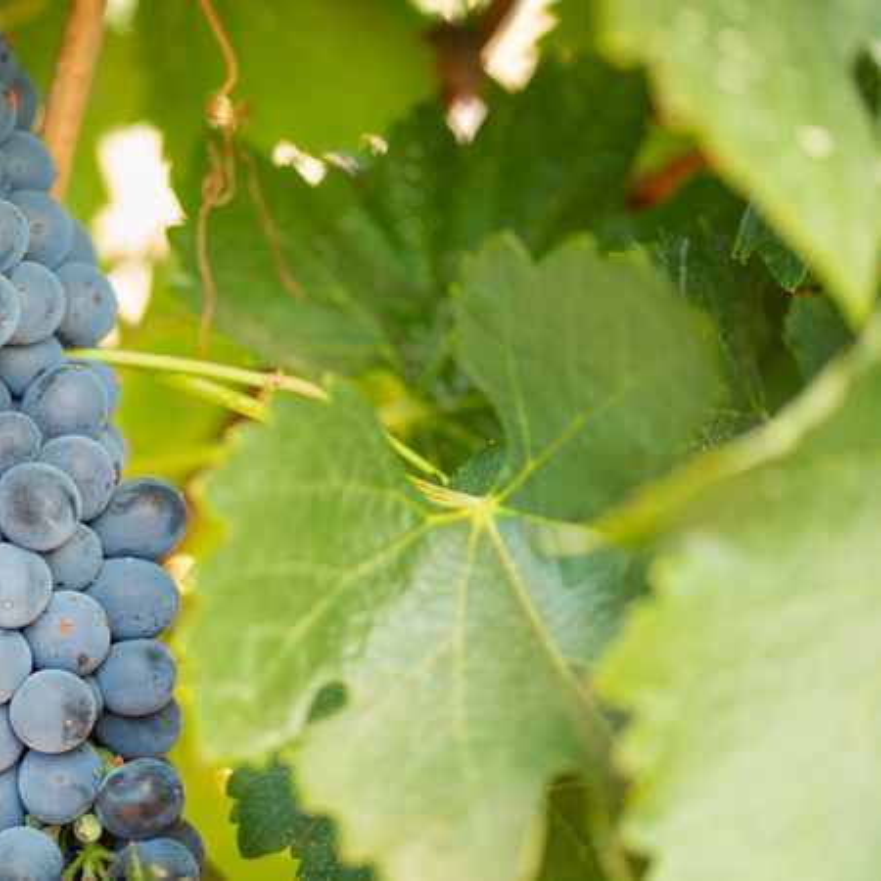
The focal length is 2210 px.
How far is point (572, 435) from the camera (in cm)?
29.5
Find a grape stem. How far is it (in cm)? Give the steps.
Position in the image: (204, 370)
Opposite edges: (69, 351), (329, 396)
Apparent size = √((329 - 69)² + (396 - 351)²) = 264 px
True size ≈ 4.1 cm
Distance from the camera = focal length · true size / apparent size = 2210 · 4.1 / 264 = 34.3 cm
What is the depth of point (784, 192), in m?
0.251
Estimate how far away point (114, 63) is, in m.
0.499
